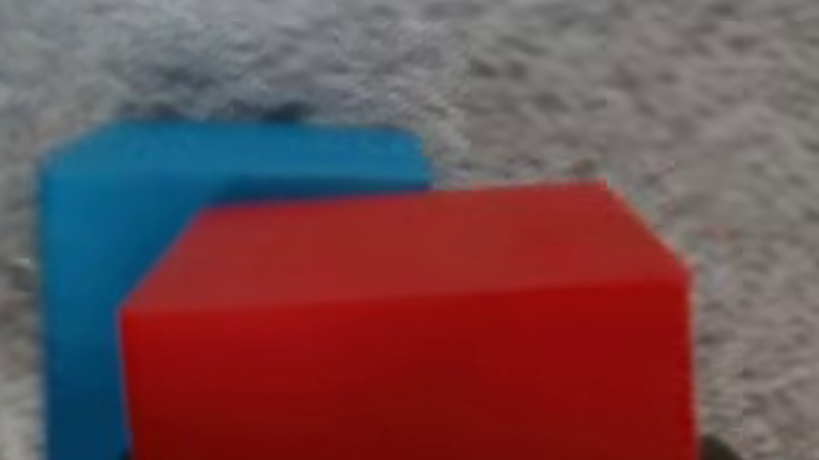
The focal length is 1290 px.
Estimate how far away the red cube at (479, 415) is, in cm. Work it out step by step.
Actual span ≈ 3.9 cm
Opposite edges: (133, 433), (692, 404)
Apparent span = sqrt((692 - 133)^2 + (433 - 404)^2) = 560 px
Distance from the camera = focal length * actual span / apparent span = 1290 * 3.9 / 560 = 9.0 cm
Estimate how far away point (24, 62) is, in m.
0.149
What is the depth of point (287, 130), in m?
0.148
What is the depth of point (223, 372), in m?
0.090
